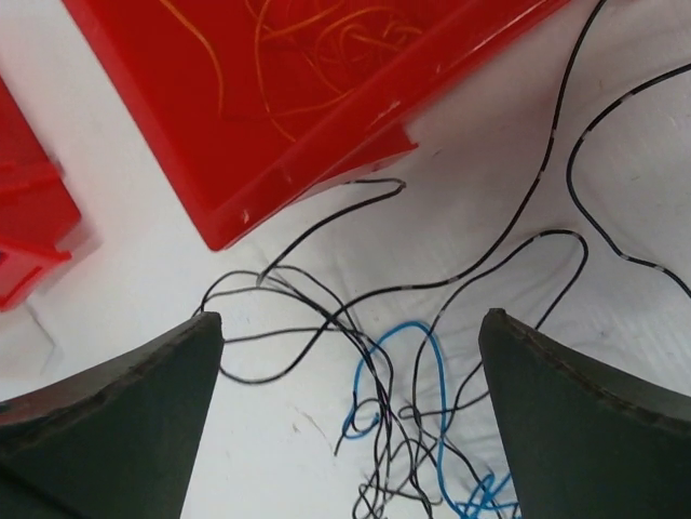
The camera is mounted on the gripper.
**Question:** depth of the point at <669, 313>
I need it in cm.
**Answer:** 15.3 centimetres

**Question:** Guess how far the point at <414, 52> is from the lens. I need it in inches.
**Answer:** 3.6 inches

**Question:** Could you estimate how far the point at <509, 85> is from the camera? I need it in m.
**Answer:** 0.155 metres

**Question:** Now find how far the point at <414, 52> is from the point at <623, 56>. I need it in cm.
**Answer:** 8.4 centimetres

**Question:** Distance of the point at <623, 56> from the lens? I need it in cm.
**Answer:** 13.6 centimetres

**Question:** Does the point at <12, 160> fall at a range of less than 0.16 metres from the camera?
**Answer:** No

